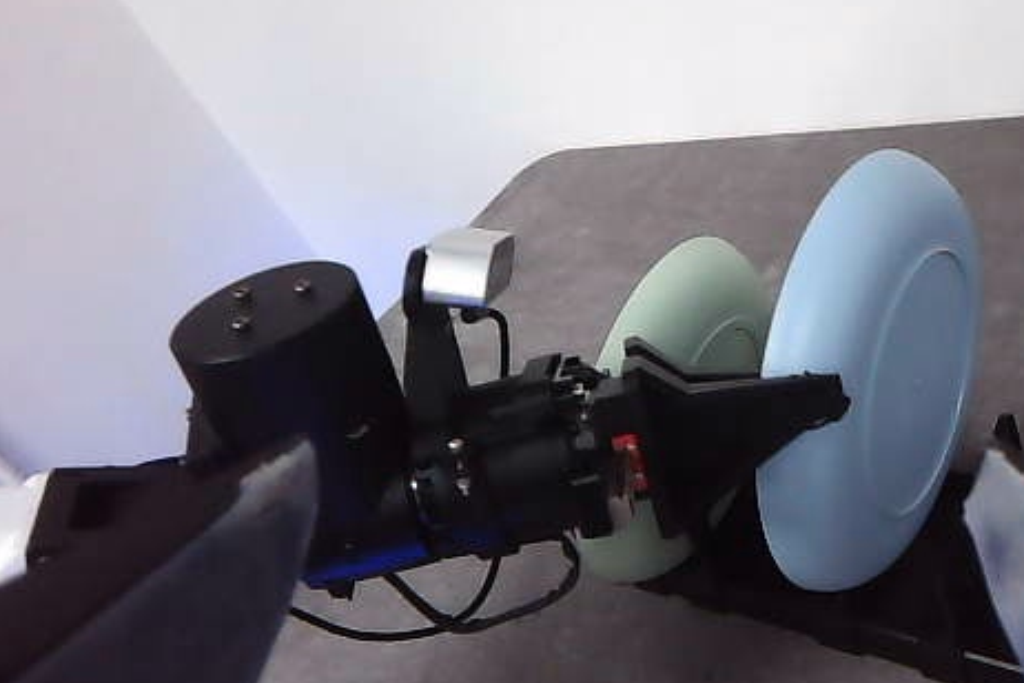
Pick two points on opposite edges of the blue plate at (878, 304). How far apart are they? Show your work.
True span ≈ 19.1 cm
Edges: (843, 587), (891, 151)
Apparent span = √((891 - 843)² + (587 - 151)²) = 439 px
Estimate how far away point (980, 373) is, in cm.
64.2
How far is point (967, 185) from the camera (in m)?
0.808
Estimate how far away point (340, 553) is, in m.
0.367
